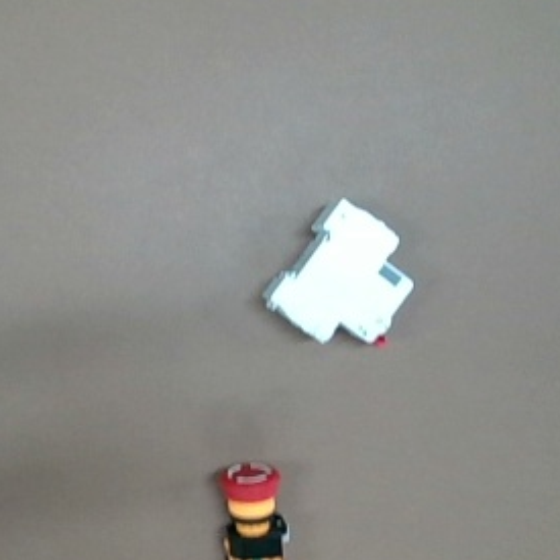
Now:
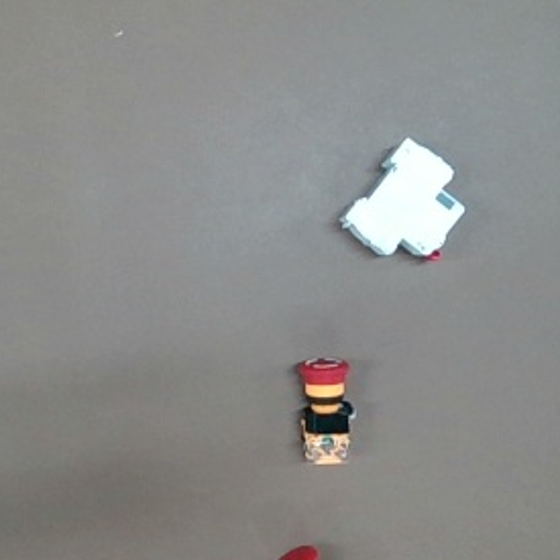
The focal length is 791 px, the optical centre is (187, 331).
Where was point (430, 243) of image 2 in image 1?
[374, 327]
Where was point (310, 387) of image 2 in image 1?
[234, 504]
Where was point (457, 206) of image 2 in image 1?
[404, 282]
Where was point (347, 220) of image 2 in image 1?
[272, 300]
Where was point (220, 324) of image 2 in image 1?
[122, 428]
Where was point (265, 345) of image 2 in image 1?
[178, 450]
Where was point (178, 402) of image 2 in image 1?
[73, 524]
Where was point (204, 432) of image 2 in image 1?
[107, 559]
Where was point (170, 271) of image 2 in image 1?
[56, 366]
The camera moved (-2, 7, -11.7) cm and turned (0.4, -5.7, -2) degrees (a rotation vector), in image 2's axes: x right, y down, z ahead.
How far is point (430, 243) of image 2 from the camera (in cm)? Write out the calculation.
Match in image 1: (374, 327)
Lens distortion: small
Without the rotation = (374, 327) rotated by (-0.4, 5.7, 2) degrees = (459, 341)
Shift in y = 341 - 243 = 98 px
Pixels from centre = 341 - 331 = 10 px
Depth = (focal length * move down - pixels from centre * move ahead) / shift = (791 * 7 - 10 * (-11.7)) / 98 = (5537 - (-117)) / 98 = 5654 / 98 = 57.7 cm
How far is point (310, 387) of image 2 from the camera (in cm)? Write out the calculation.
Match in image 1: (234, 504)
Lens distortion: small
Without the rotation = (234, 504) rotated by (-0.4, 5.7, 2) degrees = (308, 515)
Shift in y = 515 - 387 = 128 px
Pixels from centre = 515 - 331 = 184 px
Depth = (focal length * move down - pixels from centre * move ahead) / shift = (791 * 7 - 184 * (-11.7)) / 128 = (5537 - (-2152.8)) / 128 = 7689.8 / 128 = 60.1 cm
